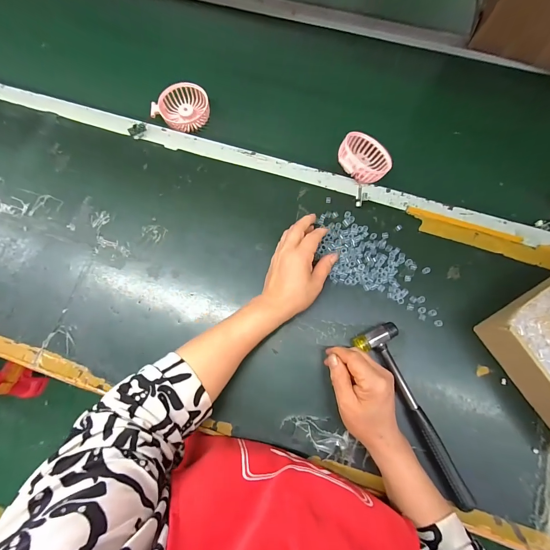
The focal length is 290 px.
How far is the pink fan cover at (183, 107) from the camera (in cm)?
53.1
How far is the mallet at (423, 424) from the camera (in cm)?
38.8
